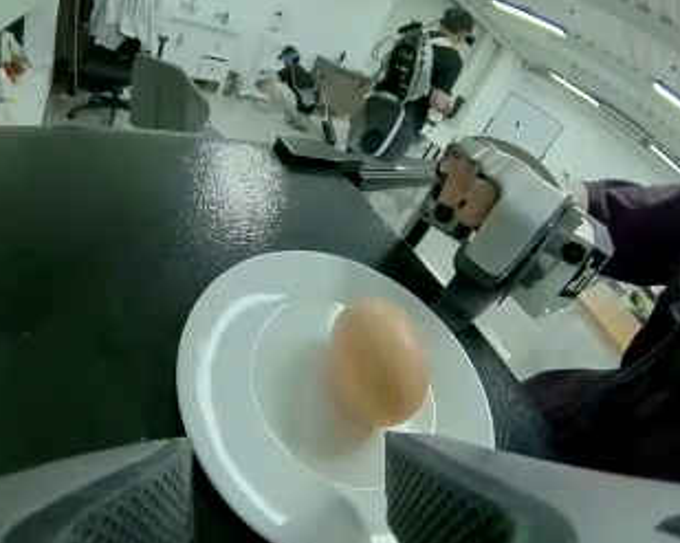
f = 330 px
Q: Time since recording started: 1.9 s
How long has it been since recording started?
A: 1.9 seconds
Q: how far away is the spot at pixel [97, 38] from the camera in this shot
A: That's 182.2 cm.
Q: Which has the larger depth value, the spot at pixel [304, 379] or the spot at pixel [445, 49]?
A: The spot at pixel [445, 49], it's more distant.
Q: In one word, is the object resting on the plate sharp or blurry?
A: Blurry
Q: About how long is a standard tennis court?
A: A standard tennis court is about 23.8 metres (78 feet) long.
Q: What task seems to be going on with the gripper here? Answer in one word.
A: Grasping
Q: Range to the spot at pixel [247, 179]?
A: Somewhere near 25.9 cm.
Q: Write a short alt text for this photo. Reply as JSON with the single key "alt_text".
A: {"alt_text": "A brown egg on a white plate on a black table, seen between two gripper jaws, with people in a bright room behind."}
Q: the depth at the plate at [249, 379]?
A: Depth: 13.8 cm.
